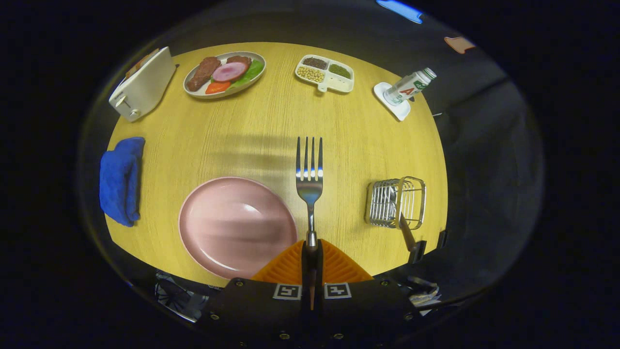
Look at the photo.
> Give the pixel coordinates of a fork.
(x=310, y=189)
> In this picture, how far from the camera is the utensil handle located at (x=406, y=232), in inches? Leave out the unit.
7.7
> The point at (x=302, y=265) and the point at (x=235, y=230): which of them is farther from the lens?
point at (x=235, y=230)
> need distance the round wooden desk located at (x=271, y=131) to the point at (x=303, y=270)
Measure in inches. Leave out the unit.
10.8
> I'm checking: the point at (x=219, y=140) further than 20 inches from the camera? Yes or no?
no
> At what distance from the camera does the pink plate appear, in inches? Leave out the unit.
9.1
